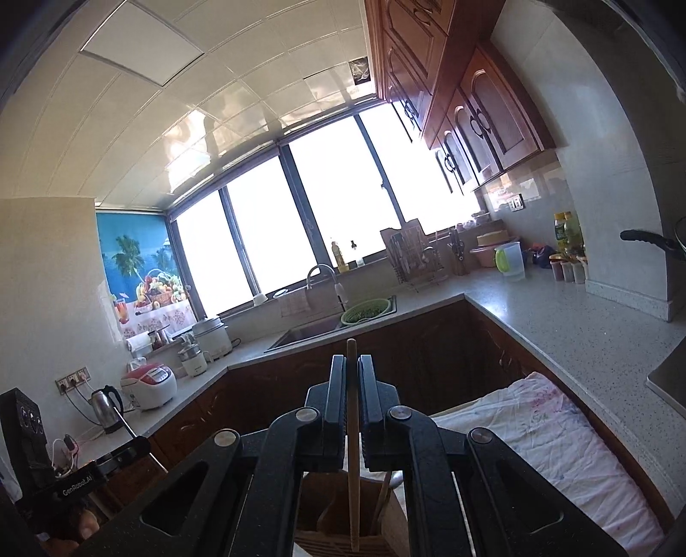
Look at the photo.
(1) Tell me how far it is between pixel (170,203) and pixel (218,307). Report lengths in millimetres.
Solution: About 1174 mm.
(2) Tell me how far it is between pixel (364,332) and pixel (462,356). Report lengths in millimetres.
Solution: About 520 mm.
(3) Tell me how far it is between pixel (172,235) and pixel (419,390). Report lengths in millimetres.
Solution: About 2502 mm.
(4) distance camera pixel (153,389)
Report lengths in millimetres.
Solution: About 970 mm.
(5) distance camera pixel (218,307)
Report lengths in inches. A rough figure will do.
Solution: About 88 in.
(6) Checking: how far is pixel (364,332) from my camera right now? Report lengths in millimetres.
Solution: About 1293 mm.
